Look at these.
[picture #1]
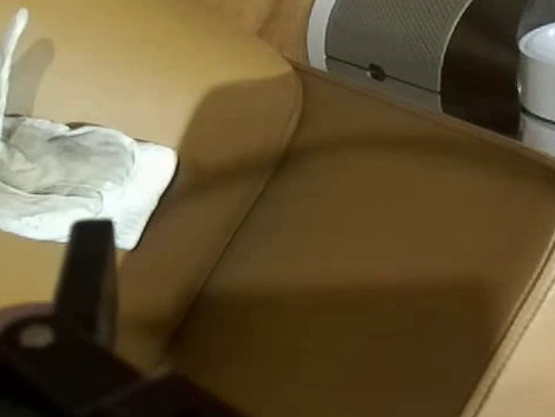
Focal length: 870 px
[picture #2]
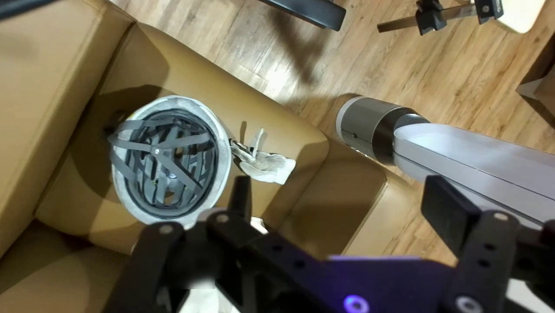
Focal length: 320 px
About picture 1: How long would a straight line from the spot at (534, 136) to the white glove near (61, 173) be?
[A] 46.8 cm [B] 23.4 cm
[A]
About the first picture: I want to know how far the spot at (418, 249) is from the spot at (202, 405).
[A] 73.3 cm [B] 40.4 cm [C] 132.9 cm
[B]
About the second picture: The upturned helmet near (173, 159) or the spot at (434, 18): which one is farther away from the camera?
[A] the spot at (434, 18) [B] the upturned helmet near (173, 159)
[B]
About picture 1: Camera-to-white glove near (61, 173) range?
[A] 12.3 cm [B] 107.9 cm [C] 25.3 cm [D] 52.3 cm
[D]
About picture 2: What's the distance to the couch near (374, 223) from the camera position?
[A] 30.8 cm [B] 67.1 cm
[B]
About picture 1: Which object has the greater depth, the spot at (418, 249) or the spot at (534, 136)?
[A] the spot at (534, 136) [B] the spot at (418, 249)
[A]
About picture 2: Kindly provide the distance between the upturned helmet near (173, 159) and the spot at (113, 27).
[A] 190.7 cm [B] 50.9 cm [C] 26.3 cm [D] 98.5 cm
[C]
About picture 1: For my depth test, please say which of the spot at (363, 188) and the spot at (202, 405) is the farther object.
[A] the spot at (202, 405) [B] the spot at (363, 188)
[B]
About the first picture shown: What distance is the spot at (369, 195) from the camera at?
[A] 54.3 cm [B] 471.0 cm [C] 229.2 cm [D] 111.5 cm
[A]
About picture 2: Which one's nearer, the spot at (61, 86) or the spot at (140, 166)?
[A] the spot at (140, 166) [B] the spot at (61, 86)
[B]
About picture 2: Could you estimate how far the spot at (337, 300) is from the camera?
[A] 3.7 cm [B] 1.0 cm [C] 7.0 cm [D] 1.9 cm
[C]
